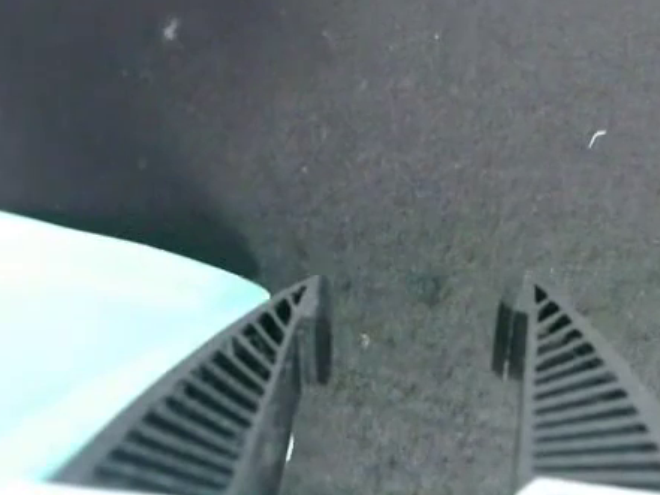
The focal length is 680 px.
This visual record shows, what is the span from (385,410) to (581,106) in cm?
13.6

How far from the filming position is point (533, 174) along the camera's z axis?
254 millimetres

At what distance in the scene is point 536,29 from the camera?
0.25 m

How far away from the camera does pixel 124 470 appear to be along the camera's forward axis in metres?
0.09

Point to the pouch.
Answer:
(14, 353)

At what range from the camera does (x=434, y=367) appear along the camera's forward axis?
0.26m

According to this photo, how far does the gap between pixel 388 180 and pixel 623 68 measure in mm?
98

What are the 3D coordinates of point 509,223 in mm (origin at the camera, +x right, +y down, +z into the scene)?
(68, -9, 254)

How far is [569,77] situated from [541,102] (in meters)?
0.01

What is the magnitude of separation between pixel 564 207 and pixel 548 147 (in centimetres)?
2.3

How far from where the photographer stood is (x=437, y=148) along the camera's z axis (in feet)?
0.84

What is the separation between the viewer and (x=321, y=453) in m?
0.26

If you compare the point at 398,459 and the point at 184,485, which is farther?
the point at 398,459

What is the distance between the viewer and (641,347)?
25.0cm

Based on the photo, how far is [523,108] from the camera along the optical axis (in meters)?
0.25

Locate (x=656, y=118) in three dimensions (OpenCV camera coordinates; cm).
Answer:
(12.2, -4.8, 24.9)

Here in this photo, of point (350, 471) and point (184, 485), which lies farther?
point (350, 471)
